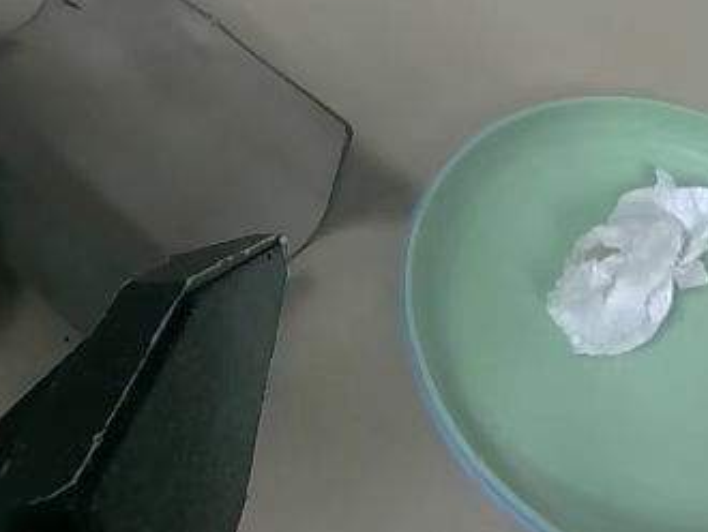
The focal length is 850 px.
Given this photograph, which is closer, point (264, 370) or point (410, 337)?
point (264, 370)

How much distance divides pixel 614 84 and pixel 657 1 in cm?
6.7

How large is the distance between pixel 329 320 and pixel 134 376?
0.713 ft

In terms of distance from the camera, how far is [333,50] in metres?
0.351

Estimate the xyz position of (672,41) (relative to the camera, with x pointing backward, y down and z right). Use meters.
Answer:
(-0.379, -0.106, 0.152)

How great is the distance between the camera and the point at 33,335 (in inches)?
11.04

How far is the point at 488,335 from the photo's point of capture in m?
0.286

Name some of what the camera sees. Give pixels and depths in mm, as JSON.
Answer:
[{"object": "grey case", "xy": [159, 146], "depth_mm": 315}, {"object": "crumpled tissue", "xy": [642, 264], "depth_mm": 297}]

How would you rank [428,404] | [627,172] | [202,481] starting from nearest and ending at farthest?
[202,481]
[428,404]
[627,172]

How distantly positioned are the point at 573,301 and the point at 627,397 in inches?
1.46

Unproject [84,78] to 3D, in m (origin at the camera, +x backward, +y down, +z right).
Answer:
(-0.325, -0.071, -0.100)

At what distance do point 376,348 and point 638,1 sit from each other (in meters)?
0.229

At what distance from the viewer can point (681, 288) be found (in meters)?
0.300

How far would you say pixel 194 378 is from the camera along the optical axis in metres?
0.079

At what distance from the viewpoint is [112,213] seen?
0.295 m

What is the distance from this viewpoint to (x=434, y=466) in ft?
0.883

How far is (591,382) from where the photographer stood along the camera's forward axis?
11.01 inches

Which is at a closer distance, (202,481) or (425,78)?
(202,481)
